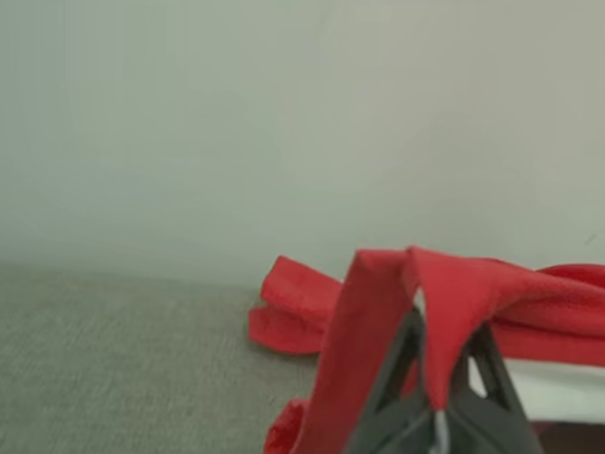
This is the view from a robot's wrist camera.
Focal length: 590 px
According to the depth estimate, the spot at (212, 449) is 7.6 inches from the camera.
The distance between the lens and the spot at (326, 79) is 15.1 inches.
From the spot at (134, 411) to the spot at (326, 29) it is 10.0 inches.
